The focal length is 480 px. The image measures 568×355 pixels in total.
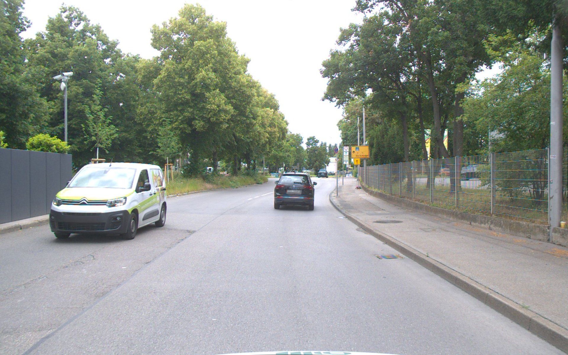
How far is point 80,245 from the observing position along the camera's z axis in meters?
10.2

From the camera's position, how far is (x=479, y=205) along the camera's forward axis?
562 inches

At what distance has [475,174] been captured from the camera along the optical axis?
1316cm

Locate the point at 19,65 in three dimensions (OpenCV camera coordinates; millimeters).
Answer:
(-15635, -6033, 27801)

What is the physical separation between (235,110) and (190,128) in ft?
13.4

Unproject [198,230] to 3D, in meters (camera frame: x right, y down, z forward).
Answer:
(-2.50, 1.49, 13.32)

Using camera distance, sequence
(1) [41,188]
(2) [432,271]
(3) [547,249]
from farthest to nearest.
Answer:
(1) [41,188], (3) [547,249], (2) [432,271]

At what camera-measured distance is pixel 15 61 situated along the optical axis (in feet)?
91.2

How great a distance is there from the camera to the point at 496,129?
1344cm

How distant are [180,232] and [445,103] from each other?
15.2m

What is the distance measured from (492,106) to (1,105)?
2398 cm

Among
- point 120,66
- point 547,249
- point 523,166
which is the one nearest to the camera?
point 547,249

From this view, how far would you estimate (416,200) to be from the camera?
62.5 ft

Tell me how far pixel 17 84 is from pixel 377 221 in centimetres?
2092

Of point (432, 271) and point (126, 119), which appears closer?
point (432, 271)

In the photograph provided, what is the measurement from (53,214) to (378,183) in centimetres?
1984

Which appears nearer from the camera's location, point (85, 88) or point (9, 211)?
point (9, 211)

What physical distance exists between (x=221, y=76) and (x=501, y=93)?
114ft

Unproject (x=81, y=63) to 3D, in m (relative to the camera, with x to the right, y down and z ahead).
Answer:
(-17.89, -9.19, 41.30)

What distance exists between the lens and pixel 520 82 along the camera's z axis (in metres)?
12.0

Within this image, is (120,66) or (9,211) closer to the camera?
(9,211)

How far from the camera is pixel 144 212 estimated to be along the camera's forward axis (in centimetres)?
1211

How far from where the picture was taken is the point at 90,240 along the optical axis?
1092 centimetres
